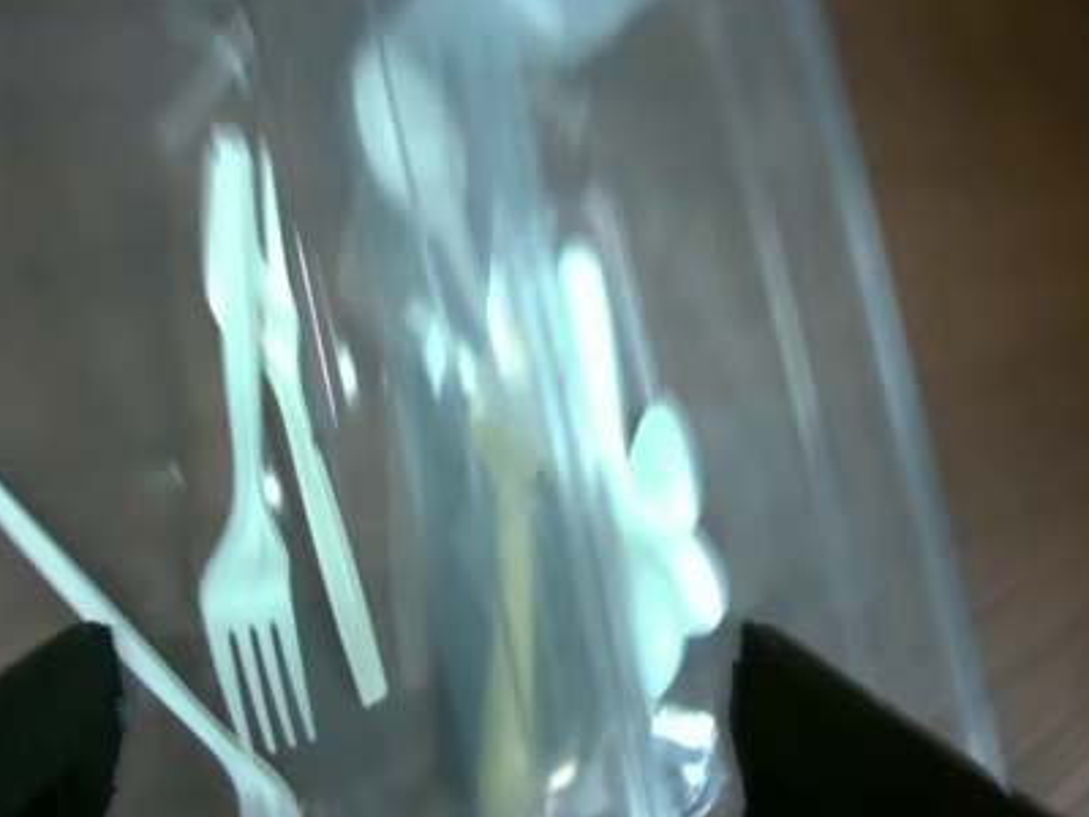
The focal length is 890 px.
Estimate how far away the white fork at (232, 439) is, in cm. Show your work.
Actual span: about 16.6 cm
Opposite edges: (204, 174), (266, 748)
Span in the image = sqrt((266 - 204)^2 + (748 - 174)^2) = 577 px
Depth = focal length * actual span / span in the image = 890 * 16.6 / 577 = 25.6 cm
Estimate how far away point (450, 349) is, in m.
0.29
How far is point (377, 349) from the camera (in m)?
0.28
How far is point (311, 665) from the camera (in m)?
0.26
